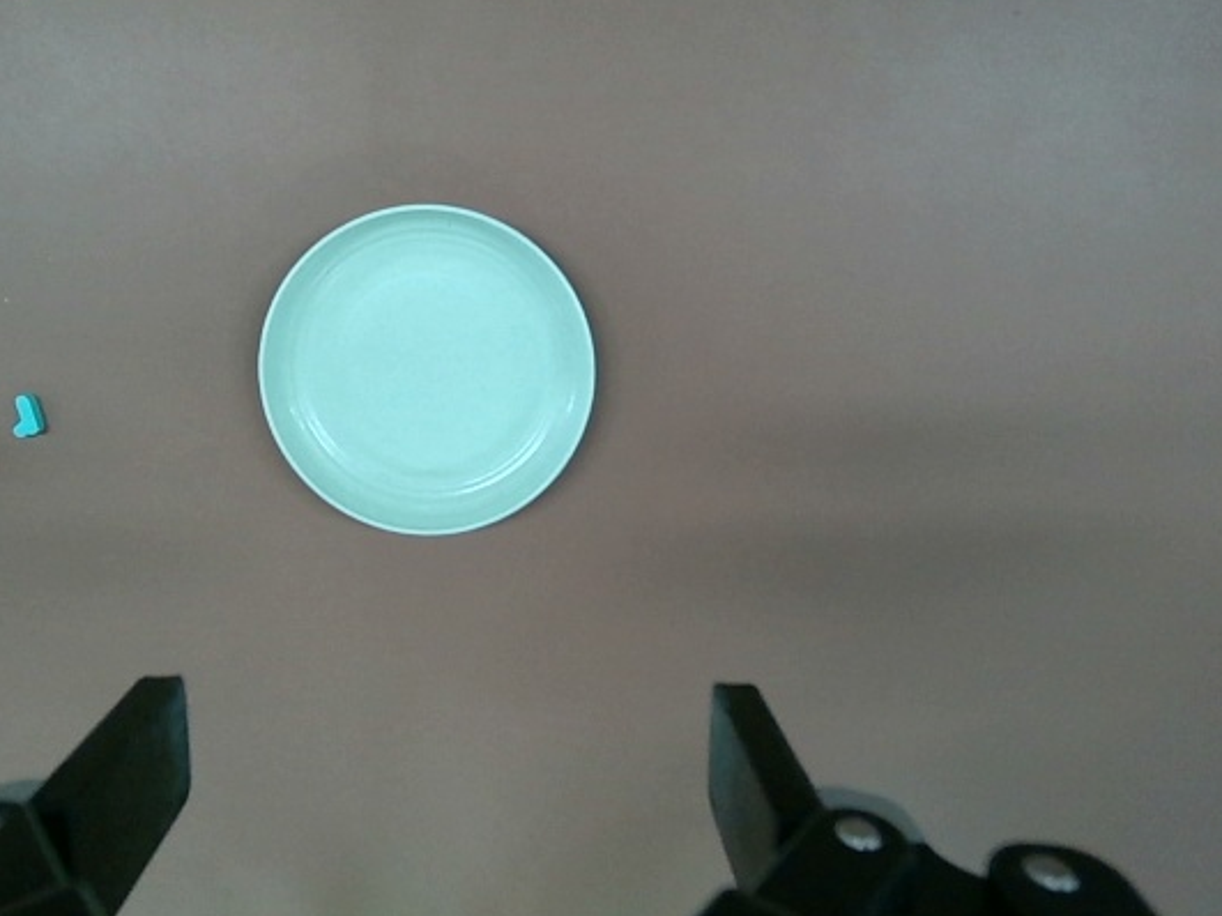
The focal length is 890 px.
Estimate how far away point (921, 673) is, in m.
0.589
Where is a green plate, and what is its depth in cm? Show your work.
Pixel: (426, 341)
Endpoints: (309, 252), (543, 486)
Apparent size = √((543 - 309)² + (486 - 252)²) = 331 px
True size ≈ 19.8 cm
Depth = focal length · true size / apparent size = 890 · 19.8 / 331 = 53.2 cm
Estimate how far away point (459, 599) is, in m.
0.581
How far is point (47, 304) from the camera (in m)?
0.547
